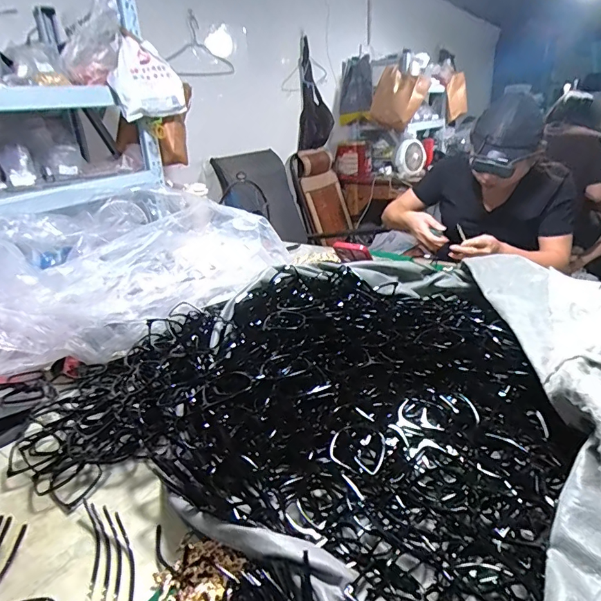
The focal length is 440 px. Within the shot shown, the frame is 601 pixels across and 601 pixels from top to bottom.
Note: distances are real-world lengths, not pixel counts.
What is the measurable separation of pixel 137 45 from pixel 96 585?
1.252 meters

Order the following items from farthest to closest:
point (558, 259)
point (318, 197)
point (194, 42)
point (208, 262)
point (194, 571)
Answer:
point (318, 197)
point (194, 42)
point (558, 259)
point (208, 262)
point (194, 571)

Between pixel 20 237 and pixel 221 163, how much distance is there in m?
1.319

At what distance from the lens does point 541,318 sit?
0.642 metres

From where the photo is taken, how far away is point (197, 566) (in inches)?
17.11

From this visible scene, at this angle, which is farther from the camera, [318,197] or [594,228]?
[318,197]

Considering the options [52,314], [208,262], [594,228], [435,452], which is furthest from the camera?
[594,228]

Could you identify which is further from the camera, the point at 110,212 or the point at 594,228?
the point at 594,228

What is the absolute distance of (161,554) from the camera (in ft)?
1.513

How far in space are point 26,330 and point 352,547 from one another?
634mm

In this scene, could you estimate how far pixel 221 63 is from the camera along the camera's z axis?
2141mm

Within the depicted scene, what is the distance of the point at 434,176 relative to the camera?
4.836 feet

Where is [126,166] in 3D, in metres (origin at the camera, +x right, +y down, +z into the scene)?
(-0.550, -0.422, 1.387)

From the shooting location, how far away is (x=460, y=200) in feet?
4.571

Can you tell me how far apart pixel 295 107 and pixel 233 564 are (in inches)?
104.37

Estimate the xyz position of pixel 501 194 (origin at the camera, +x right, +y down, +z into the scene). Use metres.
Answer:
(0.595, -0.315, 1.298)

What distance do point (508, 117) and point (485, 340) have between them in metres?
0.787

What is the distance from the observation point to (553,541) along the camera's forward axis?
36.3 centimetres

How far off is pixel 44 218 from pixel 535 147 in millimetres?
1260

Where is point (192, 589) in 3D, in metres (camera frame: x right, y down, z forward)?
(-0.102, 0.272, 0.414)

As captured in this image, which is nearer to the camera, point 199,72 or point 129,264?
point 129,264

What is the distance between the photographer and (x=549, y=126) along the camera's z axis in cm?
217.6

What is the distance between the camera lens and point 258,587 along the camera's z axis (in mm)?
390
